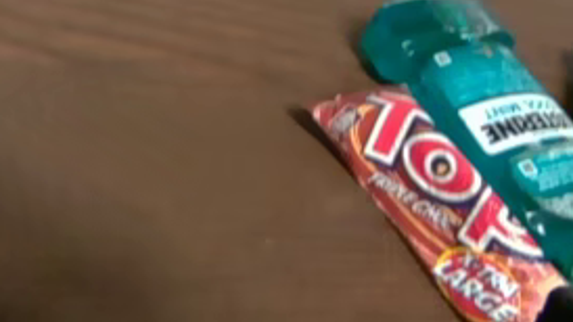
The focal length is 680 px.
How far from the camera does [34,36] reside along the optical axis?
27.0cm

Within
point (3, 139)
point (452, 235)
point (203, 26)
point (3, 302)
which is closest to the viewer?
point (3, 302)

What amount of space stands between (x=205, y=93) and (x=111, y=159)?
57mm

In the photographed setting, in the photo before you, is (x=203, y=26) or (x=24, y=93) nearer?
(x=24, y=93)

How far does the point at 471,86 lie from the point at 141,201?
0.494 feet

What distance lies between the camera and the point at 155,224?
0.239 metres

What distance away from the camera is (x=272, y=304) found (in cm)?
23.8

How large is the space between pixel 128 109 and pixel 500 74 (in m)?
0.163

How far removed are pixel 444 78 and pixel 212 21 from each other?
4.27 inches

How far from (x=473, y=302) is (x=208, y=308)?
97 millimetres

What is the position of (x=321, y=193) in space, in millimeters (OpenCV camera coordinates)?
(13, 12, 277)

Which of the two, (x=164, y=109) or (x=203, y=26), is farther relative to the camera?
(x=203, y=26)

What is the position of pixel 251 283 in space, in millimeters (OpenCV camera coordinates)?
(-13, 42, 240)

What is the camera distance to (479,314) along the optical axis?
0.256 m

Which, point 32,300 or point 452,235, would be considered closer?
point 32,300

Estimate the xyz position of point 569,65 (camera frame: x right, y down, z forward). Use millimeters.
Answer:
(161, -56, 406)

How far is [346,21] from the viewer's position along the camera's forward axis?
14.03 inches

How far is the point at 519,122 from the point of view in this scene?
29.1cm

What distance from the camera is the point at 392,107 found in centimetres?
27.9

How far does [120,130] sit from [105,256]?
0.055 meters

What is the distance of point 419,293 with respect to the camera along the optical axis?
264mm

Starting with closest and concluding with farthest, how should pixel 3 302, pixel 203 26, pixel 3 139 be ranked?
pixel 3 302 → pixel 3 139 → pixel 203 26

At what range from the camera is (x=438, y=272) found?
0.267 metres
